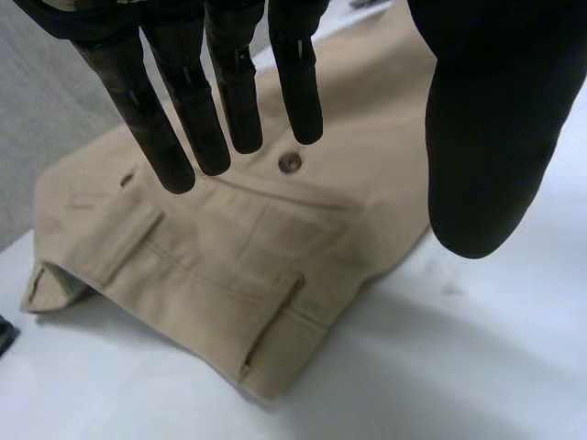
From the camera's point of view, is the point at 190,330 or the point at 11,92 farther away?
Answer:
the point at 11,92
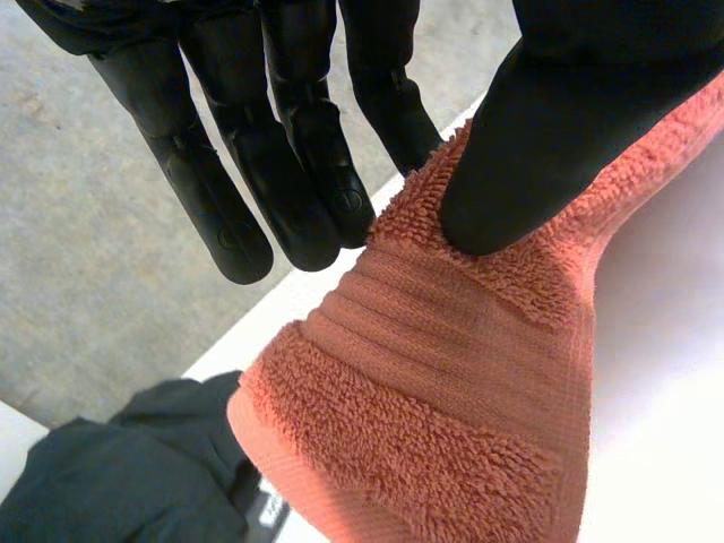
From the camera's point of view, is the point at 71,70 or the point at 164,470 farther away?
Answer:
the point at 71,70
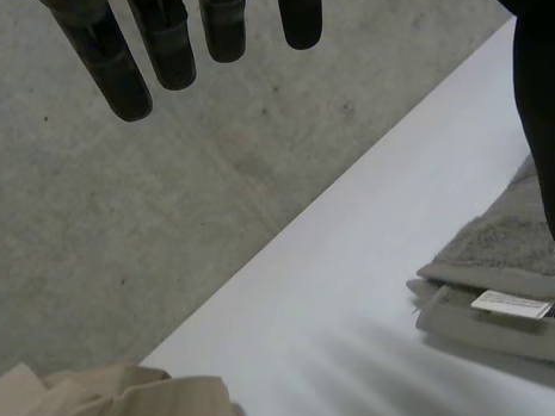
From the camera's point of view, is the point at 298,84 or the point at 13,260 farther away?
Answer:
the point at 298,84
